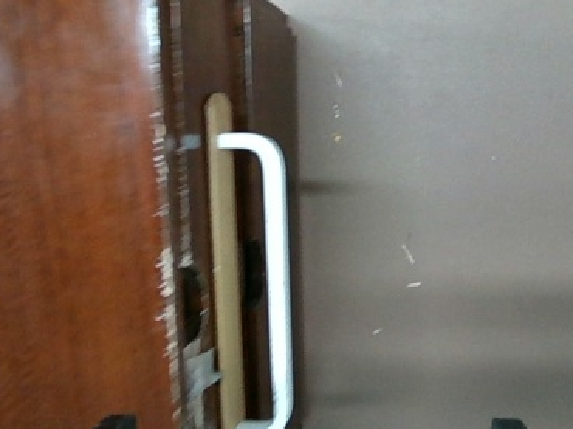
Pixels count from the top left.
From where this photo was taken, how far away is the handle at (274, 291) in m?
0.312

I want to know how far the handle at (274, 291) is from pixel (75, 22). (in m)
0.155

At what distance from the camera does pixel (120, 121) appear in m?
0.264

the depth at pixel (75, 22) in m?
0.264

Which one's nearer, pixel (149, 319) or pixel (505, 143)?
pixel (149, 319)

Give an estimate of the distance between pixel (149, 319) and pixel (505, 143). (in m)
0.281

